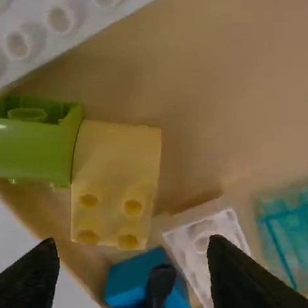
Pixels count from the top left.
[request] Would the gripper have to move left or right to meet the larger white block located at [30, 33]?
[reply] left
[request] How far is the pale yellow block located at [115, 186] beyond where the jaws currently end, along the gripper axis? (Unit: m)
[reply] 0.01
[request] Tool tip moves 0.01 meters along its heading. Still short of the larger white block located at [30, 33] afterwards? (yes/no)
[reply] Yes.
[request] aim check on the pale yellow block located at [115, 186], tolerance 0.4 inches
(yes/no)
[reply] No.
